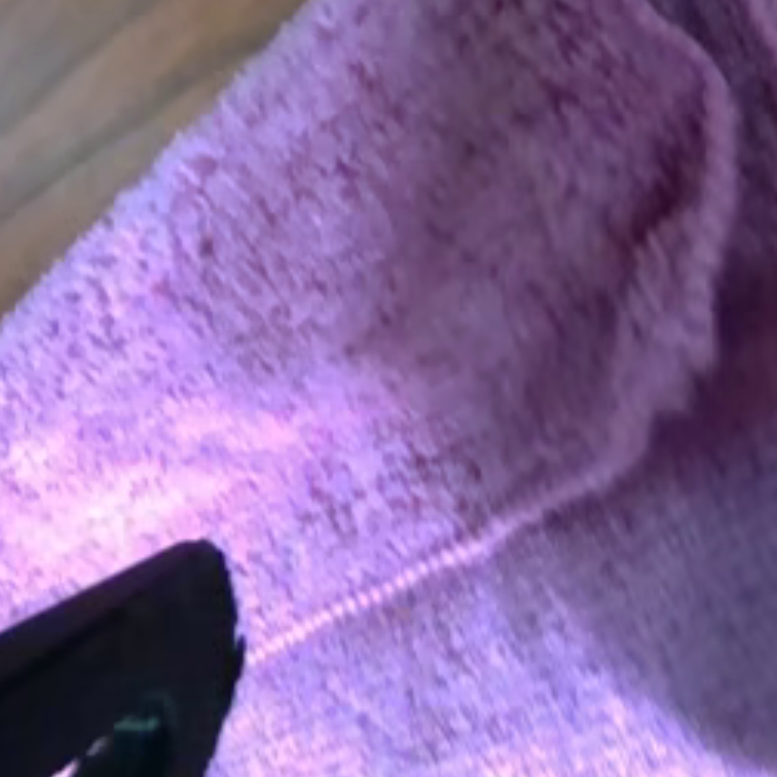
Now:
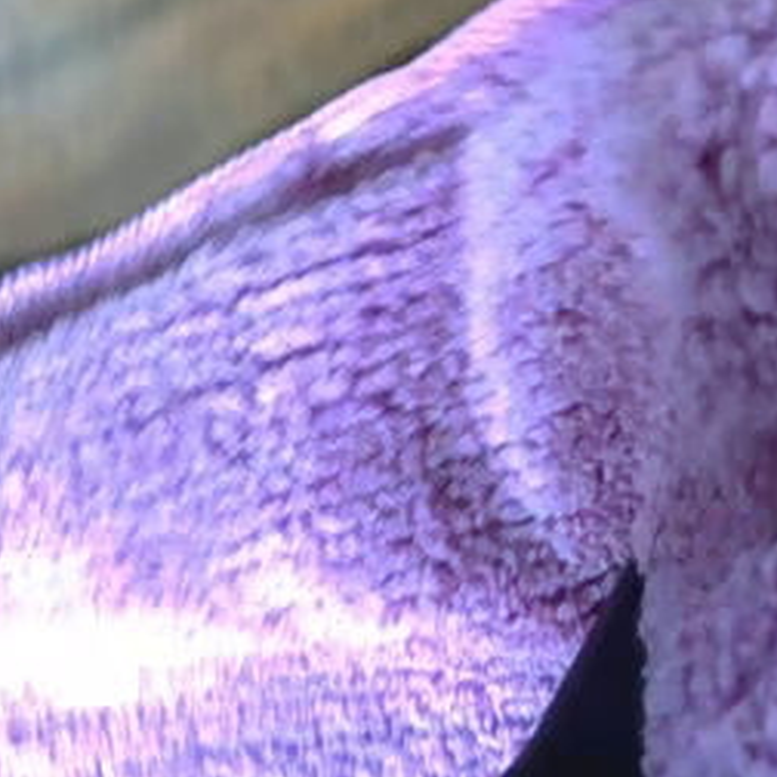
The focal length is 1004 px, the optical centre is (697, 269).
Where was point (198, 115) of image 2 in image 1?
hidden
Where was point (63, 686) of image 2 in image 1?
hidden
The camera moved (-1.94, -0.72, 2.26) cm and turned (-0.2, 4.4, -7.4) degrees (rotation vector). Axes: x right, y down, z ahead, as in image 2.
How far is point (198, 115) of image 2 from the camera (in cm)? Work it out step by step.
Match in image 1: hidden, so can't triangulate
Estimated depth: about 12.7 cm
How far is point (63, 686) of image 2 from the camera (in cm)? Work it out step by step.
Match in image 1: hidden, so can't triangulate
Estimated depth: about 14.0 cm
